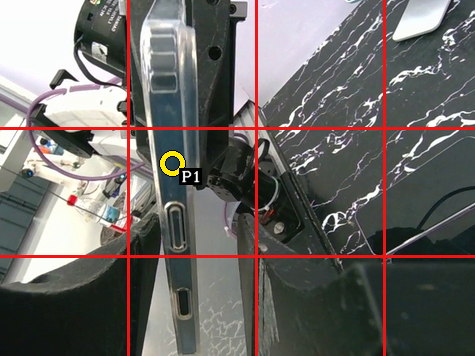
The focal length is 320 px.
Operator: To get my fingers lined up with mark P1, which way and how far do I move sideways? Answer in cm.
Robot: left: 0.4 cm
